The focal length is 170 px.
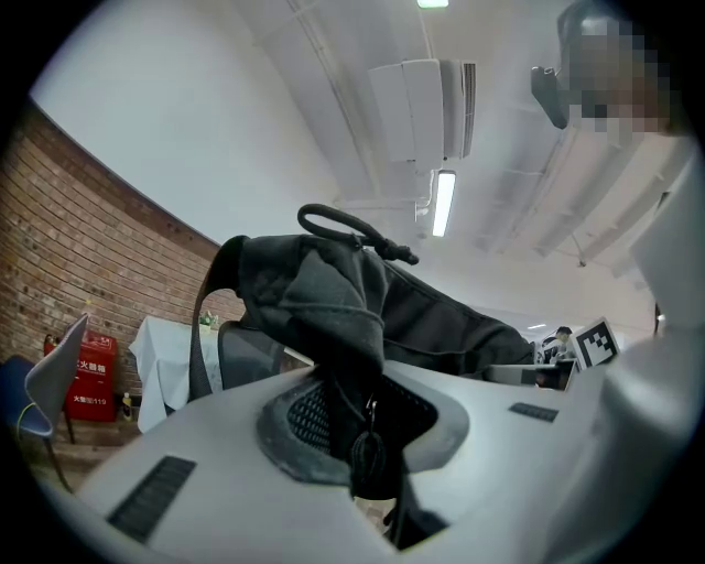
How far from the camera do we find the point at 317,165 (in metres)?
1.735

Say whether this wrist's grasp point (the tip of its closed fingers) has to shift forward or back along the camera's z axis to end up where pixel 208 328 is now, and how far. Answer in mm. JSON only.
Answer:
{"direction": "forward", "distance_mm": 822}

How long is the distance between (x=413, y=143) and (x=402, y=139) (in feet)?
0.335

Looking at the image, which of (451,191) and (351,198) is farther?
(351,198)

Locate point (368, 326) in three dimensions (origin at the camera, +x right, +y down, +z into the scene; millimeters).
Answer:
(9, 26, 91)

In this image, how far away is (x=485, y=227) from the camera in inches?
91.25

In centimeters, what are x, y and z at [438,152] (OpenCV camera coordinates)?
(75.7, -112.0, 114.7)

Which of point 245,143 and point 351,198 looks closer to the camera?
point 245,143

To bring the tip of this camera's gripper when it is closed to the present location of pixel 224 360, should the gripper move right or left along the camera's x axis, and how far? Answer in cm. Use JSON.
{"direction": "left", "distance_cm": 58.0}

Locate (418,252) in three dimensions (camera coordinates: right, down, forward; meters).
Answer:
(1.386, -0.582, 3.356)

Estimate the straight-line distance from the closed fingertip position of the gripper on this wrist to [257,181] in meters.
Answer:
1.569

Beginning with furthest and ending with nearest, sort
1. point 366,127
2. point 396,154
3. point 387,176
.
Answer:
point 387,176 > point 366,127 > point 396,154

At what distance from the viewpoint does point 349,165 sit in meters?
1.868

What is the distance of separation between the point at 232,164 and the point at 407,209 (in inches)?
73.63

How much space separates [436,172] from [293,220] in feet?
5.096

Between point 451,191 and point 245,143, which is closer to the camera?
point 245,143

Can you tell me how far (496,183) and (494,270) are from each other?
184.1 centimetres

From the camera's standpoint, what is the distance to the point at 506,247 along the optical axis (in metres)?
2.522

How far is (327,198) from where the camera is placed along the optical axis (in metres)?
2.042

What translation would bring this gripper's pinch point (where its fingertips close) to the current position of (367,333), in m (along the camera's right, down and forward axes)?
(0.000, -0.024, -0.022)

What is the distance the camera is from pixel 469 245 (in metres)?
2.814

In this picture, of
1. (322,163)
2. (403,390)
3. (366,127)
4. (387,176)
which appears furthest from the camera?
(387,176)

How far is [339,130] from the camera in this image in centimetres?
143.4

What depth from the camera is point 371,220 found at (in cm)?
286.0

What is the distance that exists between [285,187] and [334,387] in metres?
1.769

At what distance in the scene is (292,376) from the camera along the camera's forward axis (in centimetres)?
8.2

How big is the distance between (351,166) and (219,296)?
2.053m
